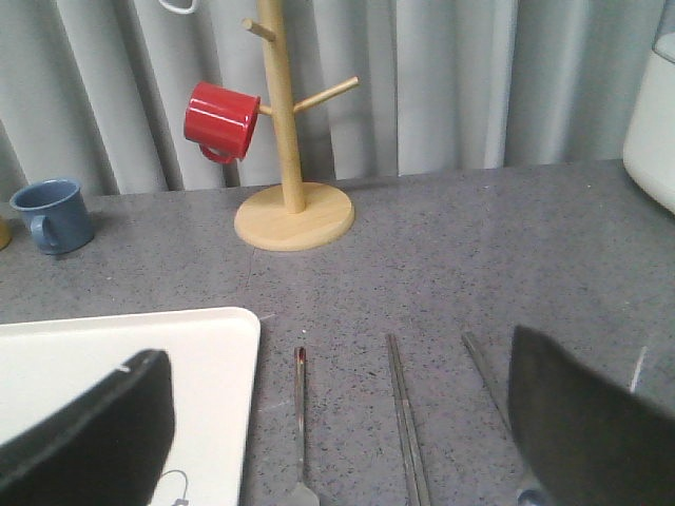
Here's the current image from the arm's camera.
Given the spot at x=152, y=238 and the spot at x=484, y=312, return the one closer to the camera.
The spot at x=484, y=312

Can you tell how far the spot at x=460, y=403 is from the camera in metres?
0.402 m

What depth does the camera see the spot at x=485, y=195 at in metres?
0.665 m

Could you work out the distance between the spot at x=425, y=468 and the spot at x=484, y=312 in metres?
0.172 m

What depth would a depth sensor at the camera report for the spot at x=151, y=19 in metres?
0.619 m

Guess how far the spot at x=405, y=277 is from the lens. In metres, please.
0.536 m

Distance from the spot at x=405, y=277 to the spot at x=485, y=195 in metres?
0.201 m

